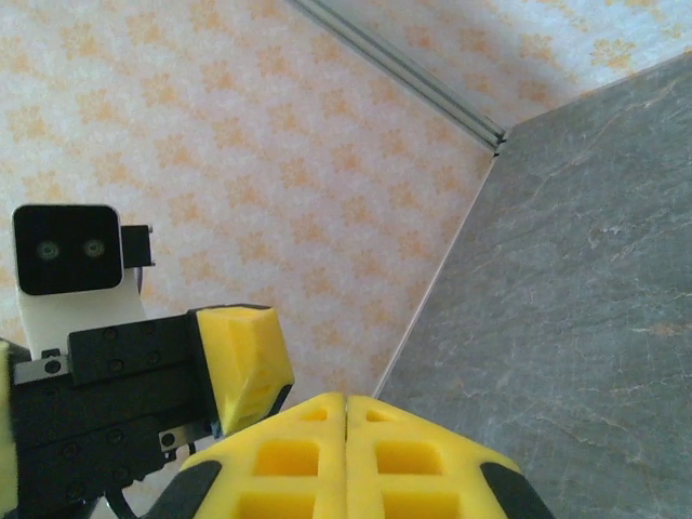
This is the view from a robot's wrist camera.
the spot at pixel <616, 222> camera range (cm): 42.6
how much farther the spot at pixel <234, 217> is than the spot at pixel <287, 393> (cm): 52.2
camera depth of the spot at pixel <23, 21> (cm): 60.6
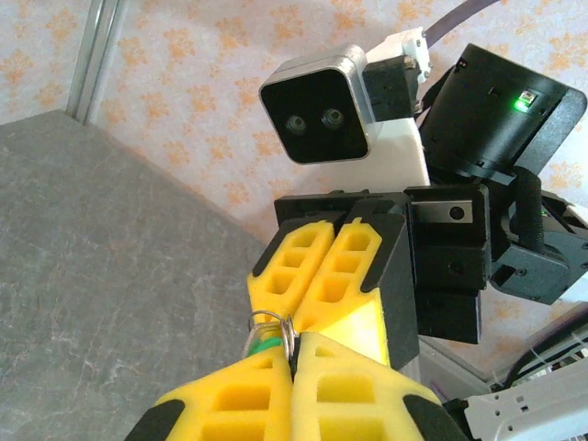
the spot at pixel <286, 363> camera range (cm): 7.8
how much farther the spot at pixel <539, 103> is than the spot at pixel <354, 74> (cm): 4.5
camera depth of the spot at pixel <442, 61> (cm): 54.3
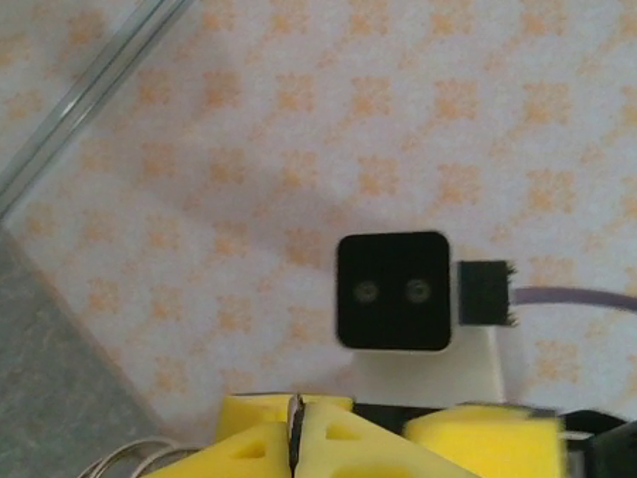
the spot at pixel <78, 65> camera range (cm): 68.6
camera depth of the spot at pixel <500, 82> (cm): 62.4
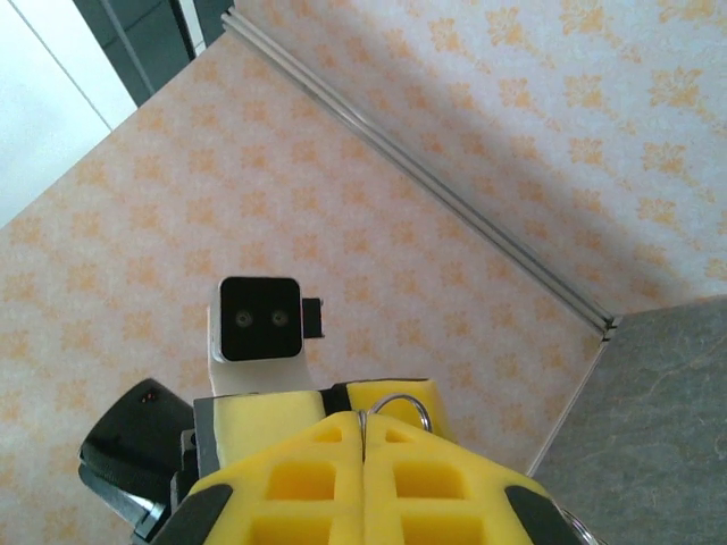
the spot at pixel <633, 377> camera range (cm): 66.6
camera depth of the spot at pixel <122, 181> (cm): 78.8
